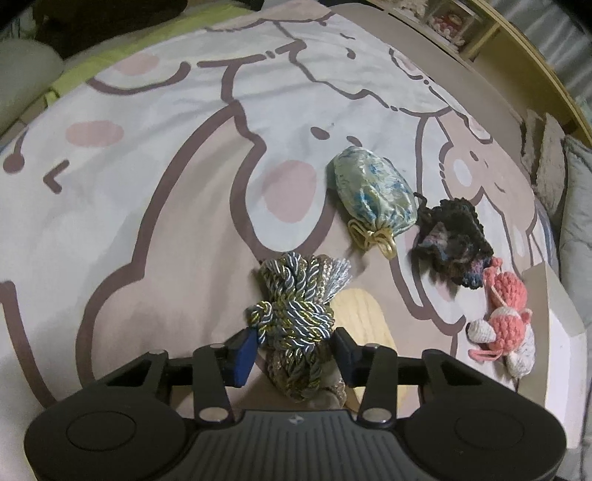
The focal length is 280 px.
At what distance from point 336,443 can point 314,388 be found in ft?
0.294

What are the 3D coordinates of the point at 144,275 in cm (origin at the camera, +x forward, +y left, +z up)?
(13.9, 8.4, -0.3)

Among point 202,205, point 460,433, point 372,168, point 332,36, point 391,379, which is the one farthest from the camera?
point 332,36

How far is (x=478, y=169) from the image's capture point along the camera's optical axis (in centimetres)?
37.4

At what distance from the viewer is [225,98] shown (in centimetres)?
20.3

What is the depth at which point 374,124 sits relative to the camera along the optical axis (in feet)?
0.947

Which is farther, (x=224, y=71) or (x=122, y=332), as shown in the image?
(x=224, y=71)

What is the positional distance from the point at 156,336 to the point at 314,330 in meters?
0.086

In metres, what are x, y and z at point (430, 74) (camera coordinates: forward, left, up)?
(0.489, -0.335, 0.483)

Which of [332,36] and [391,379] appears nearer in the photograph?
[391,379]

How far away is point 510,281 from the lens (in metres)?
0.258

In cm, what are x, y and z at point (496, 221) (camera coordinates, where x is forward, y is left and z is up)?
(34.5, -31.8, 7.7)

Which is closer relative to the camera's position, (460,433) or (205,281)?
(460,433)

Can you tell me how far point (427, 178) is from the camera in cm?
29.3

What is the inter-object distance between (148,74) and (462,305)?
38.4 cm

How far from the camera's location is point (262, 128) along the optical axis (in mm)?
211

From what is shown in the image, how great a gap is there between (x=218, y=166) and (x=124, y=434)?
175 mm

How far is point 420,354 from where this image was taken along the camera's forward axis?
20.5 centimetres

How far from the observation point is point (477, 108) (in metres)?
0.552

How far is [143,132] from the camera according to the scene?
160 millimetres

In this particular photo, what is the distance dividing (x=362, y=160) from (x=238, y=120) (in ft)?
0.358

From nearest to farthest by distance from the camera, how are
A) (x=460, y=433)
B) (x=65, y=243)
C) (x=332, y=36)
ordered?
(x=460, y=433), (x=65, y=243), (x=332, y=36)

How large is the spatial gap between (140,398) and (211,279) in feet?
0.330
